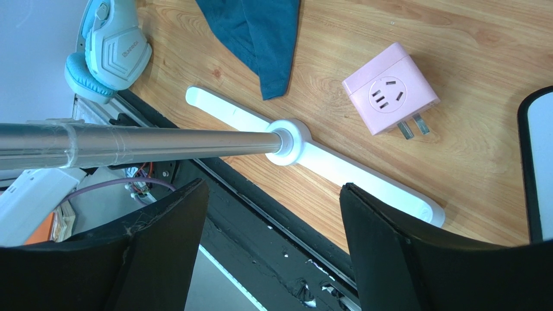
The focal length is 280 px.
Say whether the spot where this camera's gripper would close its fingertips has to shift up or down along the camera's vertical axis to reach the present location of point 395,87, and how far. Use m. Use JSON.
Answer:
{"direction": "up", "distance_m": 0.074}

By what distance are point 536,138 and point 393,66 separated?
11.2 centimetres

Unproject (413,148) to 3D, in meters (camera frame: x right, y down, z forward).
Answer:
(0.144, -0.006, 0.285)

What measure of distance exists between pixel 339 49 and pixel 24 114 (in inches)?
28.59

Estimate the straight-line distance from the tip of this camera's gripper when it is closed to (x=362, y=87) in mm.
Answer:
150

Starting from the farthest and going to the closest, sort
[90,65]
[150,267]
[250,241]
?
[90,65] > [250,241] > [150,267]

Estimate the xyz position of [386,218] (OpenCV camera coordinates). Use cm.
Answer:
(3.7, 2.1, 9.0)

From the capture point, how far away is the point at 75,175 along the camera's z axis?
41.5 centimetres

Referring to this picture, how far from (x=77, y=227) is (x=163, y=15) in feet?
2.070

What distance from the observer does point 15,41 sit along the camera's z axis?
556mm

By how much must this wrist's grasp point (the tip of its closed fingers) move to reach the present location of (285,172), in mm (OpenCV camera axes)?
(17, 8, 224)

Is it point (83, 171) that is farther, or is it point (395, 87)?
point (83, 171)

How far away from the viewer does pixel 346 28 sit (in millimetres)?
309

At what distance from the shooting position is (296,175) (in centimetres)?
36.4

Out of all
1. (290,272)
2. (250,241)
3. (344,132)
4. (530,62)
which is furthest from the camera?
(250,241)

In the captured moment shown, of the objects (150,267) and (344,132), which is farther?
(344,132)

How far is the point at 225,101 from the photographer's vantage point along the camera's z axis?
39.2cm

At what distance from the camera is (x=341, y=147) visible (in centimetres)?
32.7

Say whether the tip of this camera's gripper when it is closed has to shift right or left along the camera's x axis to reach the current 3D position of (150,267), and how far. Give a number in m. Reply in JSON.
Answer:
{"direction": "left", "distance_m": 0.036}

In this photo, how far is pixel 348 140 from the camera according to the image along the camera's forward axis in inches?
12.66

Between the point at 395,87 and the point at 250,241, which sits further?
the point at 250,241

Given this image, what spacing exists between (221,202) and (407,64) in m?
0.327

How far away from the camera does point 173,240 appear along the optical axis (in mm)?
102

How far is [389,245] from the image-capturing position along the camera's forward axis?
0.083 metres

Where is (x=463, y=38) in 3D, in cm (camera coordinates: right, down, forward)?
(17.5, -10.6, 25.2)

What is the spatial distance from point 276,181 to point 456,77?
0.235 metres

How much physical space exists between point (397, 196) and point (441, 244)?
0.227 m
